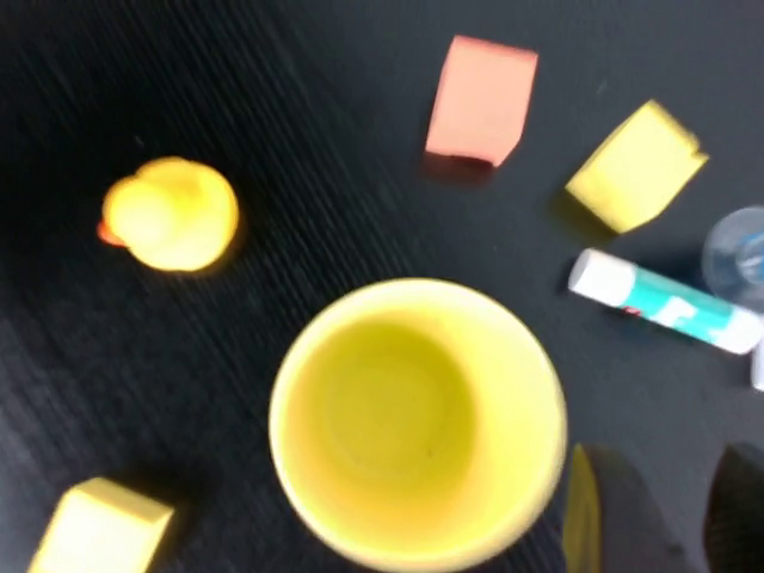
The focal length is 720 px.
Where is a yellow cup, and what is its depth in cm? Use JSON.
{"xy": [418, 423], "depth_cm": 30.4}
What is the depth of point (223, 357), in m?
0.32
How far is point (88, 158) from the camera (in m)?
0.32
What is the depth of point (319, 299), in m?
0.33
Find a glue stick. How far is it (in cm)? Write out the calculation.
Position in the image: (603, 277)
Edge pixels: (659, 324), (675, 282)
Span in the image = sqrt((675 - 659)^2 + (324 - 282)^2) = 45 px
True span ≈ 2.0 cm
Distance = focal length * true span / span in the image = 720 * 2.0 / 45 = 32.0 cm
